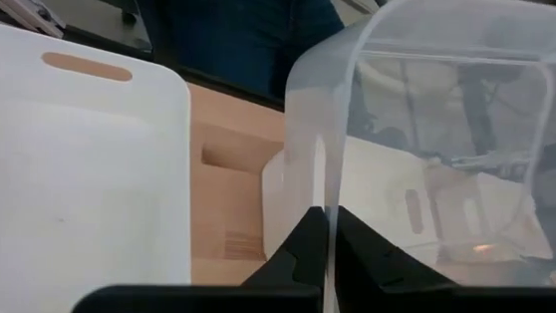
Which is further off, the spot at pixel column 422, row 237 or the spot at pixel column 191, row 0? the spot at pixel column 191, row 0
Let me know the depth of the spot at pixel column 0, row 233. 239 mm
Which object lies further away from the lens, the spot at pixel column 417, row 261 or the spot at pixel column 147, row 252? the spot at pixel column 147, row 252
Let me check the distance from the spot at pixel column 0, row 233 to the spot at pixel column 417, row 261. 288 mm
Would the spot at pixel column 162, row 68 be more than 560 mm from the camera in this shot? no
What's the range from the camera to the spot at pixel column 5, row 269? 233 mm
